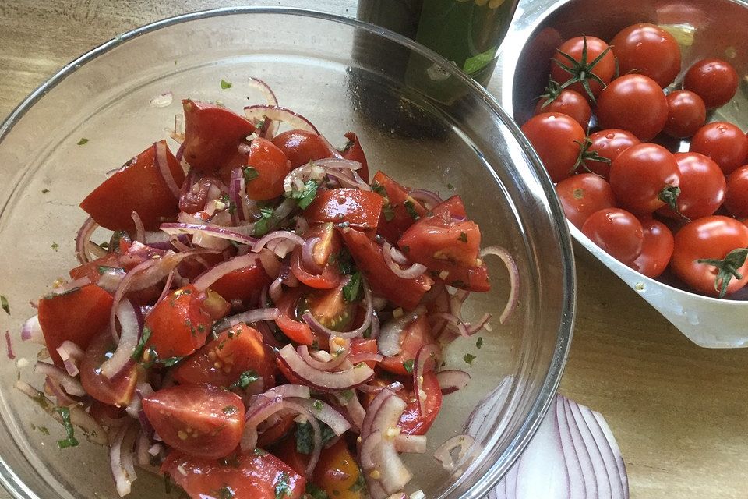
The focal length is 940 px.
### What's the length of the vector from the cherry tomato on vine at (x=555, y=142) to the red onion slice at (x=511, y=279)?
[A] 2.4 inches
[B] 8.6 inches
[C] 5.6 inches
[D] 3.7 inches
[D] 3.7 inches

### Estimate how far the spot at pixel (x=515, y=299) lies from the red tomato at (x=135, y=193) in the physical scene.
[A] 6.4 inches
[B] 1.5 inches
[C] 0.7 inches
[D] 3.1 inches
[A] 6.4 inches

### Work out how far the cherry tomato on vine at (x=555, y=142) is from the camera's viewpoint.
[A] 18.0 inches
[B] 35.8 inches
[A] 18.0 inches

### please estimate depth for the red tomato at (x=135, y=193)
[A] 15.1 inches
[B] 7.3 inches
[A] 15.1 inches

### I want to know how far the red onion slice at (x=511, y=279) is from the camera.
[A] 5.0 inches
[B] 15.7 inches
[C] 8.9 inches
[B] 15.7 inches

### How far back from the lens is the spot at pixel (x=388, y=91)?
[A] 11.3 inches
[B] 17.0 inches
[B] 17.0 inches

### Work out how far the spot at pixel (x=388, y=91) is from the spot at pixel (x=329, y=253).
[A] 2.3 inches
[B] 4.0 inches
[B] 4.0 inches

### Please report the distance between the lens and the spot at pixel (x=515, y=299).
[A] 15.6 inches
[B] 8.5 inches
[A] 15.6 inches

